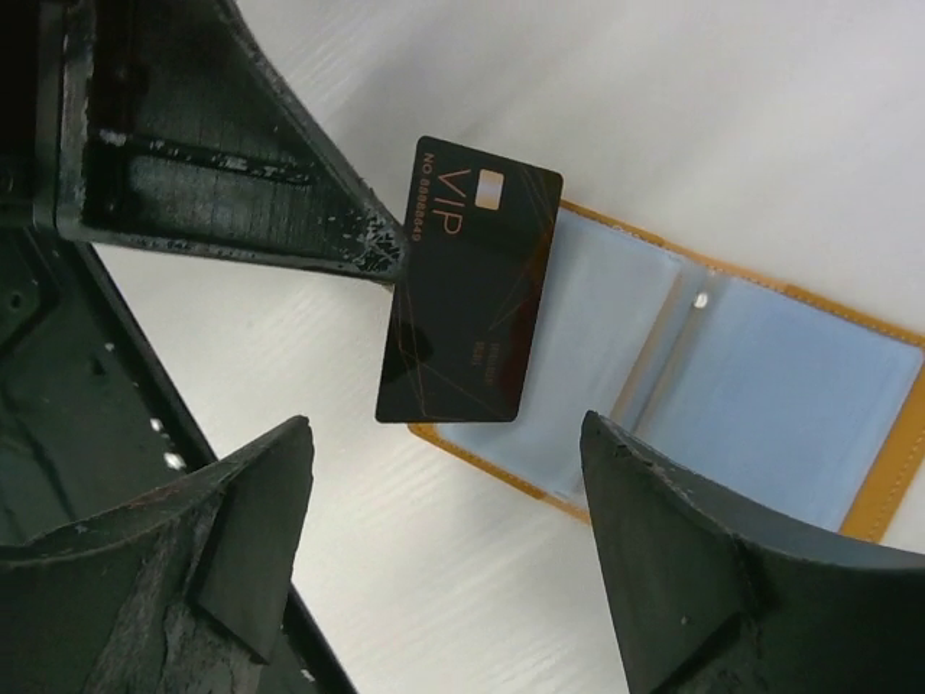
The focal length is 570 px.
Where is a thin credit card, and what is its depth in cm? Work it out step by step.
Pixel: (480, 220)
Opposite edges: (448, 419), (491, 155)
Size in the image = √((491 - 448)² + (419 - 155)²) = 267 px
True size ≈ 8.4 cm
Distance from the camera = focal length · true size / size in the image = 570 · 8.4 / 267 = 17.9 cm
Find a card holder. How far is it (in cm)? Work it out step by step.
Pixel: (782, 393)
Opposite edges: (533, 345), (907, 485)
Size in the image = √((907 - 533)² + (485 - 345)²) = 399 px
True size ≈ 12.6 cm
Distance from the camera = focal length · true size / size in the image = 570 · 12.6 / 399 = 18.0 cm
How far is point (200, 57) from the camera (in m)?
0.134
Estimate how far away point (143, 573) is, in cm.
6.7
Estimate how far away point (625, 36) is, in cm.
20.9
